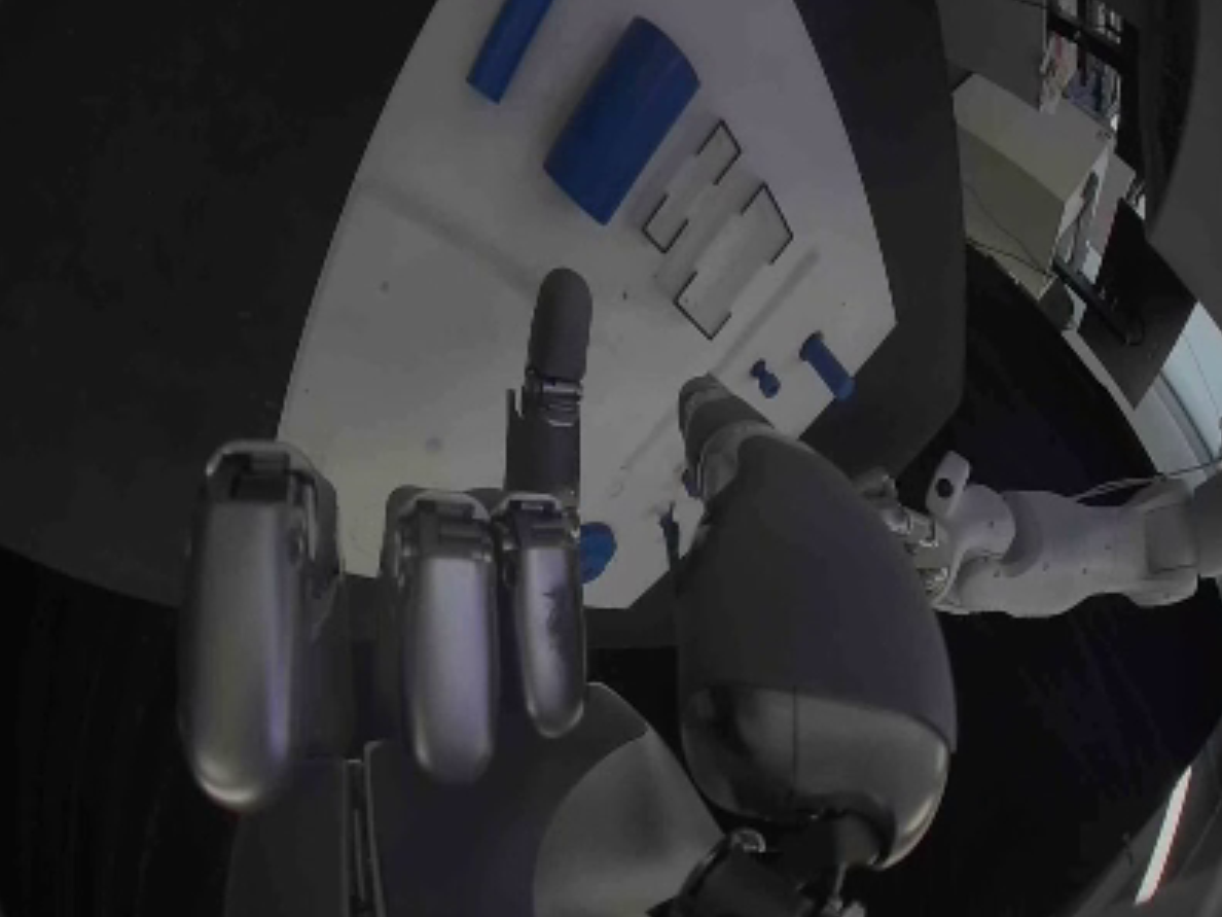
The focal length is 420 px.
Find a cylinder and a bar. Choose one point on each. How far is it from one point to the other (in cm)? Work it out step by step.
Cylinder: pixel (624, 112), depth: about 12.9 cm
Bar: pixel (523, 10), depth: about 10.8 cm
Gap in the image plane: about 4.0 cm
Depth gap = 12.9 - 10.8 = 2.1 cm
Distance = sqrt(gap in the image plane^2 + depth gap^2) = sqrt(4.0^2 + 2.1^2) = 4.5 cm
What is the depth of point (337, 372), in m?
0.168
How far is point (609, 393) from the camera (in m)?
0.250
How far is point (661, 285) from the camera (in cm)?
20.0
